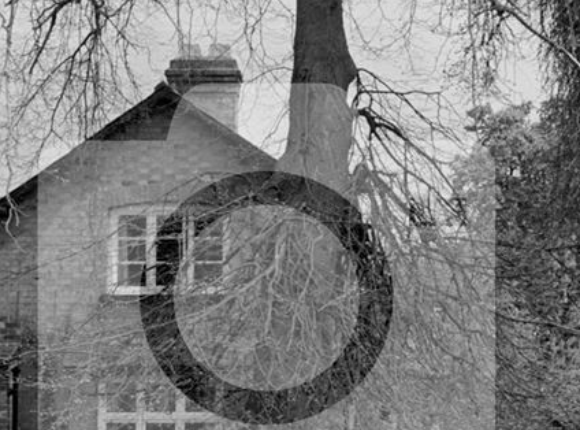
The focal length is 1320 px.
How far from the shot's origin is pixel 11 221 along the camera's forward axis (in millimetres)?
19767

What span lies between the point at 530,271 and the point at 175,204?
3990mm

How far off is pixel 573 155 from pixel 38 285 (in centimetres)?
1038

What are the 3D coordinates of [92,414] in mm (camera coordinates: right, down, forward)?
(-2070, 2081, 13675)

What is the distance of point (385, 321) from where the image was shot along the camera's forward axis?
39.3 feet

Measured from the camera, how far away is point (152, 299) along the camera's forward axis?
12.1m

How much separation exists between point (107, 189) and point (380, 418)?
958 cm

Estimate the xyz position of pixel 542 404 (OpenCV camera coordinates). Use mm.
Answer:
(2736, 2054, 14248)

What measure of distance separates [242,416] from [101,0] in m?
4.60

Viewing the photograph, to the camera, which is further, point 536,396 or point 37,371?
point 37,371

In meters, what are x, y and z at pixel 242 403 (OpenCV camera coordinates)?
(-0.42, 1.69, 11.79)

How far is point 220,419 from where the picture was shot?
1207cm

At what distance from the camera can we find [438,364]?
12132 mm

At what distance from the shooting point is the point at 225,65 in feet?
67.8

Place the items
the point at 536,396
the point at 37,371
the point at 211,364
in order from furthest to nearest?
the point at 37,371 > the point at 536,396 > the point at 211,364

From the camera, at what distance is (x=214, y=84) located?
21963 mm

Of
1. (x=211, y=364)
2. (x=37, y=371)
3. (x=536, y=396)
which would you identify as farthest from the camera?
(x=37, y=371)

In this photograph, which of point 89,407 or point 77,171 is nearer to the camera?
point 89,407

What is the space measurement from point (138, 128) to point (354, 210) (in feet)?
30.6

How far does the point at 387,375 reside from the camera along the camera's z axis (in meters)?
11.7

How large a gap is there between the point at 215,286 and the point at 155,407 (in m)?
1.40

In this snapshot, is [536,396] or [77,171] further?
[77,171]

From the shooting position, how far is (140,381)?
1144 centimetres
